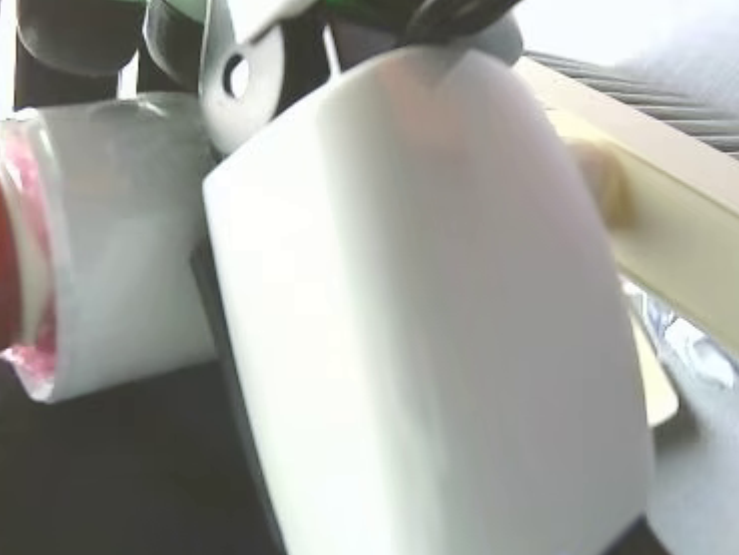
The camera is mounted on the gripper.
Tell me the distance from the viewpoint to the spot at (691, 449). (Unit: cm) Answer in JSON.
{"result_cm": 26}
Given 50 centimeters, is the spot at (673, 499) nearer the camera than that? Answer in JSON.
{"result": true}
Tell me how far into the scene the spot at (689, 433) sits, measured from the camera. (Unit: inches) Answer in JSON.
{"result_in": 10}
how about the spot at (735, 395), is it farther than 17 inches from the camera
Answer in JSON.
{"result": false}
